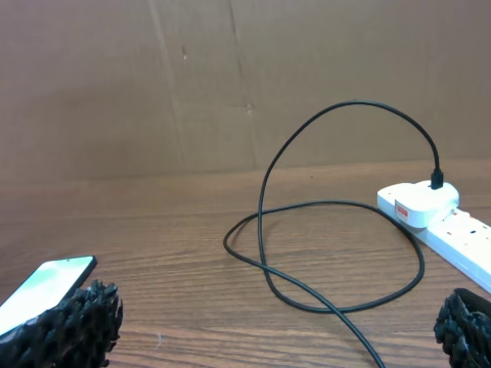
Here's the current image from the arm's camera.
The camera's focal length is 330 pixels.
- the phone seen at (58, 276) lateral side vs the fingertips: left
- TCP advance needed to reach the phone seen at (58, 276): 0.249 metres
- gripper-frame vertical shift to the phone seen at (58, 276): down 0.205 metres
